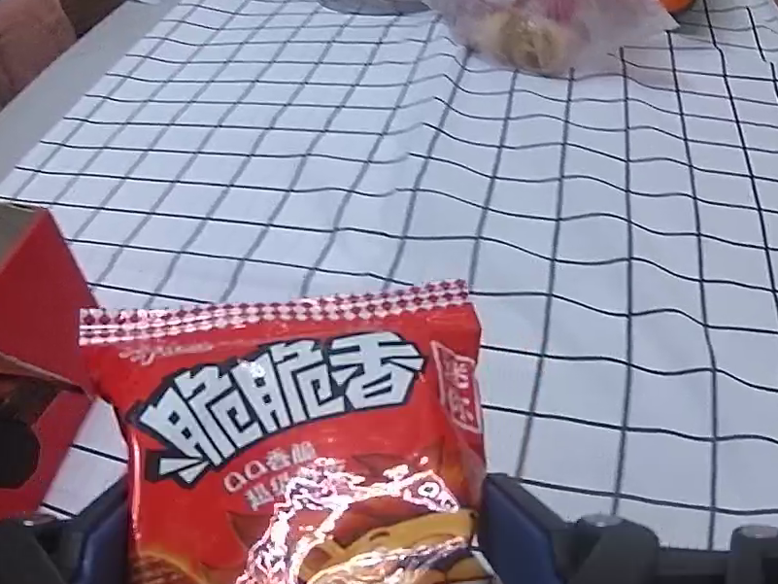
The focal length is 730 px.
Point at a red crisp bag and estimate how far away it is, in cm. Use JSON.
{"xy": [306, 443], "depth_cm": 13.4}
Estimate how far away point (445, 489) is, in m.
0.13
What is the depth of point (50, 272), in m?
0.35
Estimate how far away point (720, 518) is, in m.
0.28
